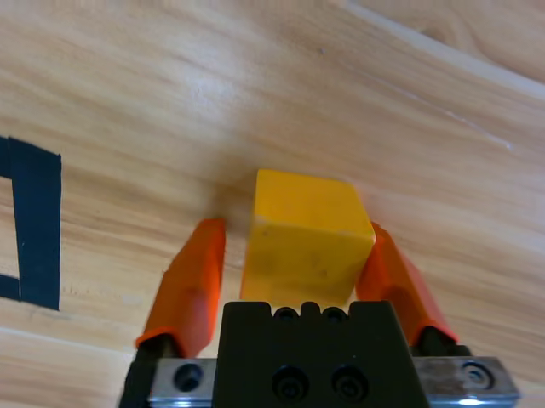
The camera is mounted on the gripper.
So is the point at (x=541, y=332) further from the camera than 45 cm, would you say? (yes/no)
no
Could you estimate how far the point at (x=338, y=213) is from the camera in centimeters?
11.7 cm
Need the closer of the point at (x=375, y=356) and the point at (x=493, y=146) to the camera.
the point at (x=375, y=356)
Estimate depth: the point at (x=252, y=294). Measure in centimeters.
12.4 cm
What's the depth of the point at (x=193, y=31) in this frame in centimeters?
10.9 cm
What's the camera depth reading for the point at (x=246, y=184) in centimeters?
14.1 cm
